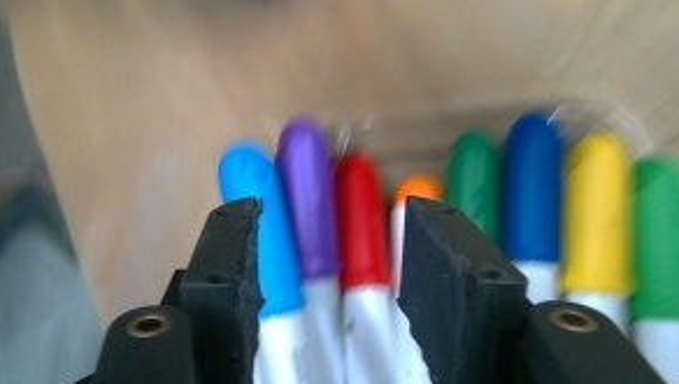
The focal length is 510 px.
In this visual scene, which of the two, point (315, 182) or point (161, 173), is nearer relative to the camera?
point (315, 182)

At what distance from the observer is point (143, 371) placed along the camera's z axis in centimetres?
5.8

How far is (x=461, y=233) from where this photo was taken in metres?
0.087

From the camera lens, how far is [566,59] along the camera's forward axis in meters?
0.184

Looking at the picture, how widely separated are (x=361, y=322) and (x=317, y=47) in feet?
0.365

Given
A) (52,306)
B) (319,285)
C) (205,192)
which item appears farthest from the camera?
(52,306)

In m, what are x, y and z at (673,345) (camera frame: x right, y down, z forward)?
(0.087, 0.040, 0.140)

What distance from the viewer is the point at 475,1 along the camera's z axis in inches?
7.72

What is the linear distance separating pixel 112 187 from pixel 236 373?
0.505 ft

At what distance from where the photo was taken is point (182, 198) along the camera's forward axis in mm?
195

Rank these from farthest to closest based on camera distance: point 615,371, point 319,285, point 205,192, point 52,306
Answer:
point 52,306
point 205,192
point 319,285
point 615,371

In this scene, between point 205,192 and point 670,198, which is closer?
point 670,198

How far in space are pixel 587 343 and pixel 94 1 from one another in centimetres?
24.2

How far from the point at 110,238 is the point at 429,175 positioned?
0.127 m

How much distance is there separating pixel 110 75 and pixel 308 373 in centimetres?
15.8

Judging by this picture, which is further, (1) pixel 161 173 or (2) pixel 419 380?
(1) pixel 161 173

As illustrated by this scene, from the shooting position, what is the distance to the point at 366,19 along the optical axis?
20.2cm

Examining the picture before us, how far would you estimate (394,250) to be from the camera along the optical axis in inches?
6.35

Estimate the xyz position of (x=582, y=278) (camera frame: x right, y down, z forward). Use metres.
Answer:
(0.067, 0.024, 0.146)

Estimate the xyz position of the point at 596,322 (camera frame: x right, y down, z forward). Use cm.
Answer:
(3.5, 1.8, 7.2)

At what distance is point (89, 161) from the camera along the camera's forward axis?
0.678 ft

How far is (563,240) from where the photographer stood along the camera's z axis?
151mm

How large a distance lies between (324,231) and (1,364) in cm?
20.3
